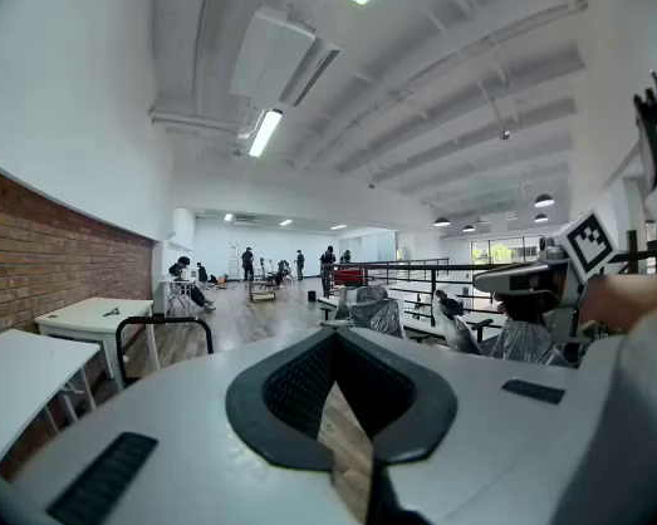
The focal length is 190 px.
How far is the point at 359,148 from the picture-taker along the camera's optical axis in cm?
367.1

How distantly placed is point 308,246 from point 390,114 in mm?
4306

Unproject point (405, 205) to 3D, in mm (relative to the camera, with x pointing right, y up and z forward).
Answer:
(2688, 1956, 6140)

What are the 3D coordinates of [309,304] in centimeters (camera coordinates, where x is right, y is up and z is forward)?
(-45.4, -102.8, 458.7)

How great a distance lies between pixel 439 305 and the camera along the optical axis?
1.527m

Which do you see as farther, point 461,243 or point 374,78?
point 461,243

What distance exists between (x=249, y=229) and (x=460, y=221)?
697.4 cm

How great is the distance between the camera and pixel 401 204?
6.029 m

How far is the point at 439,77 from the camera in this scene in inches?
59.20

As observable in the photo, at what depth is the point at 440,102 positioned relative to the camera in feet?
6.999

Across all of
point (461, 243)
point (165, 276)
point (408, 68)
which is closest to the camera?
point (408, 68)

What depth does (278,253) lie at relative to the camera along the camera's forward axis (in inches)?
237.15

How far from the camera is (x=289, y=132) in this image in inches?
114.22

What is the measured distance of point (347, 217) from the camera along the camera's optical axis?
4.933 m

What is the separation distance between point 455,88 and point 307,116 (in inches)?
93.78

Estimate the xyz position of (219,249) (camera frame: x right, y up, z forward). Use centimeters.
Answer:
(-341.8, 35.0, 545.8)

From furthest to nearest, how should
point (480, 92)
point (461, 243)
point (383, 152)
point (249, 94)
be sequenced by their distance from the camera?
1. point (461, 243)
2. point (383, 152)
3. point (480, 92)
4. point (249, 94)

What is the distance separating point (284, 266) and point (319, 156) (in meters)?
3.411

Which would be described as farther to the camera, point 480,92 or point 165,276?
point 165,276

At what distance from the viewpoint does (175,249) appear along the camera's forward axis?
405.3 cm

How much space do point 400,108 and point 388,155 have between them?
5.091 feet

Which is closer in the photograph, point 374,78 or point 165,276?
point 374,78

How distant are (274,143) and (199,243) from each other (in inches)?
155.72
